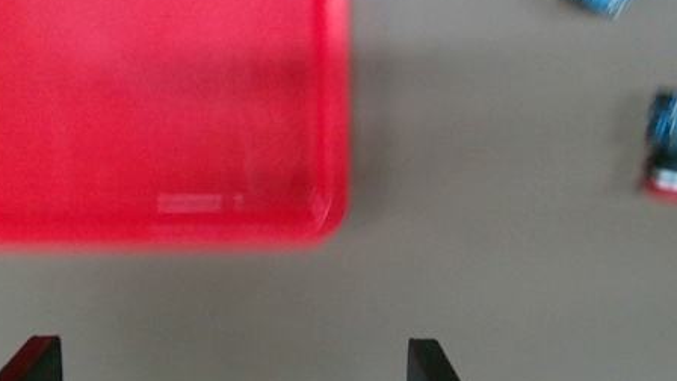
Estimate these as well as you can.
Measured left/right from the fingertips, the red tray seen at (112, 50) sits eleven centimetres to the left.
The approach-axis offset between the TCP and the red tray is twenty-seven centimetres.
